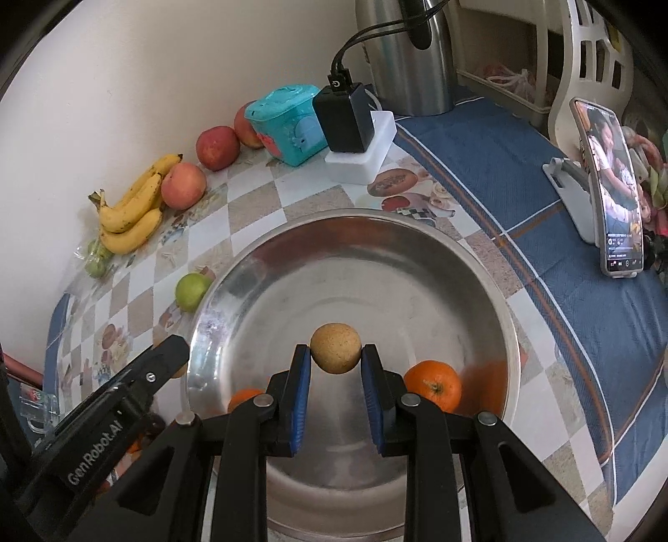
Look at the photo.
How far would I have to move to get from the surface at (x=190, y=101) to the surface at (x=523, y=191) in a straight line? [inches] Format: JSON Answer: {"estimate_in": 19.6}
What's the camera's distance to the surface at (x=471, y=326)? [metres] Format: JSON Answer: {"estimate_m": 0.148}
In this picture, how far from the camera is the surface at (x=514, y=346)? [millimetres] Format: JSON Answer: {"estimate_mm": 114}
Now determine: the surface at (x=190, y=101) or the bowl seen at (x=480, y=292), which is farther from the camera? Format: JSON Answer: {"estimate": "surface at (x=190, y=101)"}
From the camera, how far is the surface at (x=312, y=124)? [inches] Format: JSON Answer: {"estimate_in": 9.9}
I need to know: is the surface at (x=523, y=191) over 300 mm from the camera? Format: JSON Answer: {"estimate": false}
